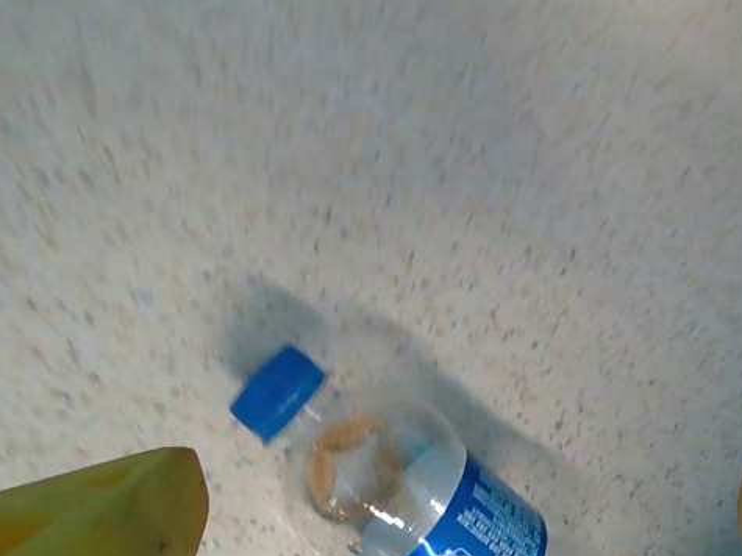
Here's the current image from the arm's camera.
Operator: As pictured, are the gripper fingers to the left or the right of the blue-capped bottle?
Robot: Right.
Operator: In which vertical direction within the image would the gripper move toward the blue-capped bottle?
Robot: Down.
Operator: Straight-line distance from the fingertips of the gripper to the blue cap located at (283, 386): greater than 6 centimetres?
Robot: Yep.
